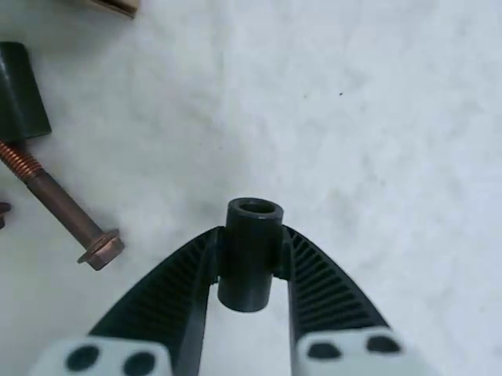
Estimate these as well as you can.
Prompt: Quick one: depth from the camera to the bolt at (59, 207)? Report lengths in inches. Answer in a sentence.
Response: The distance from the camera to the bolt at (59, 207) is 5.5 in.

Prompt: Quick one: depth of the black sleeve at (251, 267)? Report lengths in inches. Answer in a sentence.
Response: The distance from the camera to the black sleeve at (251, 267) is 4.6 in.

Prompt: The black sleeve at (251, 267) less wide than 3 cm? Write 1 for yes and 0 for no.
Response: 1

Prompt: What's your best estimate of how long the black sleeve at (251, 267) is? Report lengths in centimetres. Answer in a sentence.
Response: The object referred to as the black sleeve at (251, 267) is roughly 3.9 cm long.

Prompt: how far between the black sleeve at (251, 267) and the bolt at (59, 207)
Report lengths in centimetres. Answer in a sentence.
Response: A straight line from the black sleeve at (251, 267) to the bolt at (59, 207) would be 8.1 cm long.

